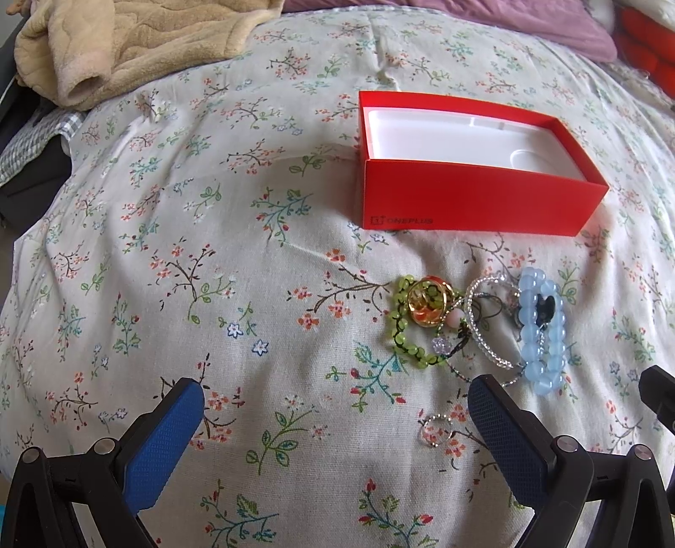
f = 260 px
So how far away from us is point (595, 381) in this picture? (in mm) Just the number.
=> 142
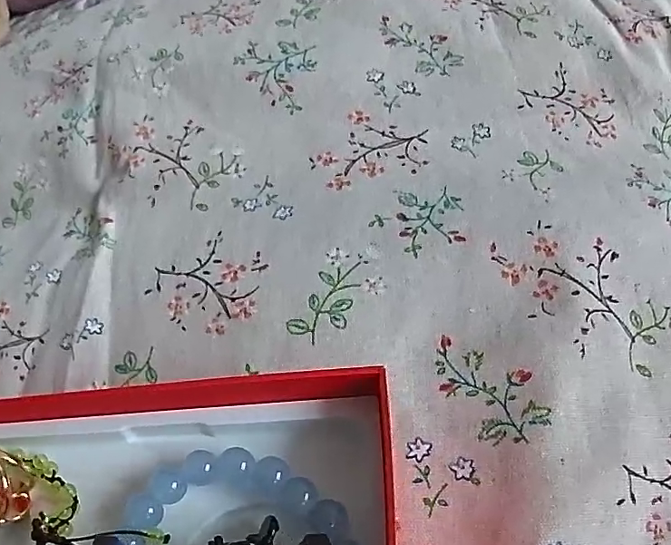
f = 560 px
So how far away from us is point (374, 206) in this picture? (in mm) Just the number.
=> 259
